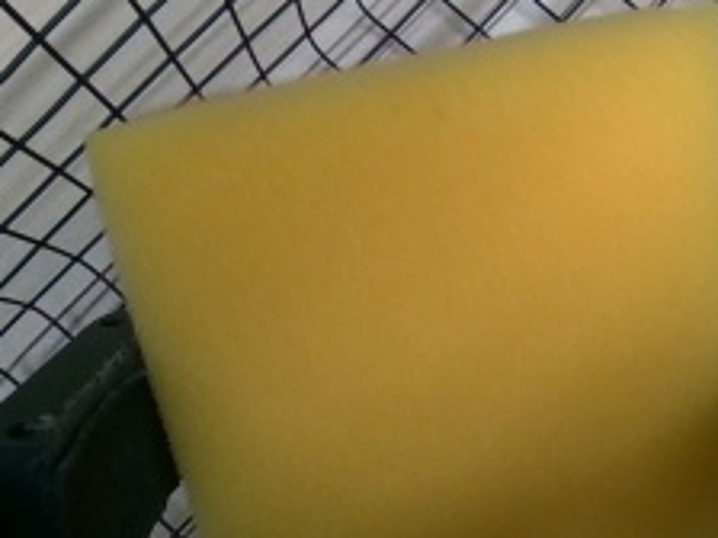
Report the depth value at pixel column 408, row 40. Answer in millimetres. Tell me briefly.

It's about 151 mm away.

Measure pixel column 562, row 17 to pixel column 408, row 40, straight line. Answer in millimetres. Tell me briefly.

Roughly 33 mm.

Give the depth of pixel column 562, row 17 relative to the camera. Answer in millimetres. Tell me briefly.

The camera is 149 mm from pixel column 562, row 17.

